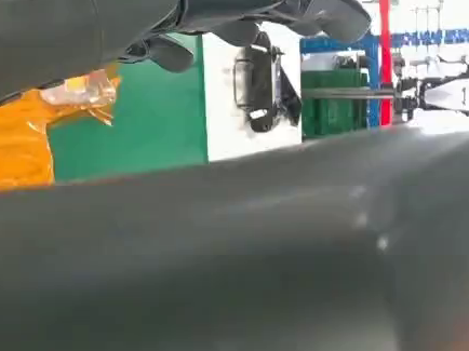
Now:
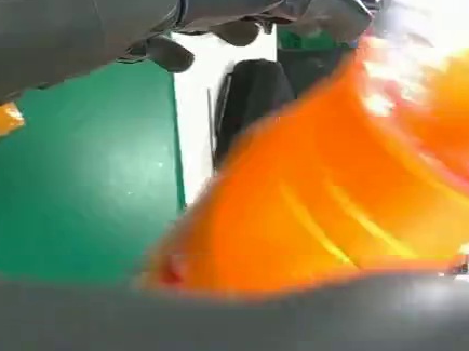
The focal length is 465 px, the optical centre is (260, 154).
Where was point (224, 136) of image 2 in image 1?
hidden
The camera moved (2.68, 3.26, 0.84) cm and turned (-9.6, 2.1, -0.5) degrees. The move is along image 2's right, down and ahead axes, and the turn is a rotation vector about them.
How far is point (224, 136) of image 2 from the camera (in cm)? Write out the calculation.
Match in image 1: hidden, so can't triangulate
Estimated depth ≈ 91.8 cm
